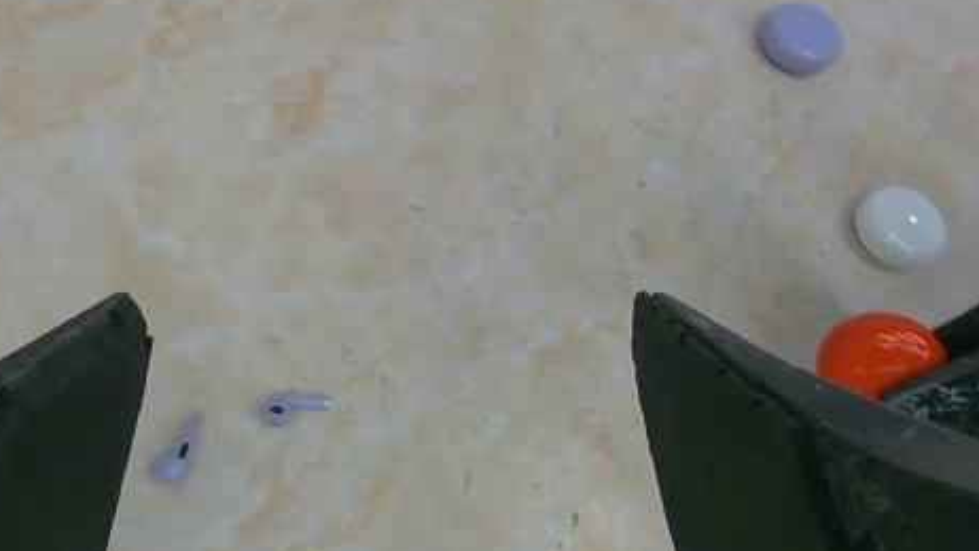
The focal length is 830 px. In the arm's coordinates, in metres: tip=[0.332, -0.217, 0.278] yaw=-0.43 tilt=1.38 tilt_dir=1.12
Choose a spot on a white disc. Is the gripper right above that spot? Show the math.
White disc: pixel (899, 227)
Going straight down, the gripper lands at: (338, 530)
Gap right in the picture ≈ 0.309 m
Gap up in the picture ≈ 0.161 m
Picture right, in the arm's axes = (cos(yaw), sin(yaw)) = (cos(-0.43), sin(-0.43)) = (0.909, -0.417)
Picture up, in the arm's axes = (-sin(yaw), cos(yaw)) = (0.417, 0.909)
Move = gap right * picture right + gap up * picture up = 0.309 * (0.909, -0.417) + 0.161 * (0.417, 0.909) = (0.348, 0.017) m
Target = tip + move = (0.332, -0.217) + (0.348, 0.017) = (0.680, -0.200) m
Distance to move = sqrt(0.348^2 + 0.017^2) = 0.348 m
Lined up (within 0.02 m)? 0.348 >= 0.02, so no
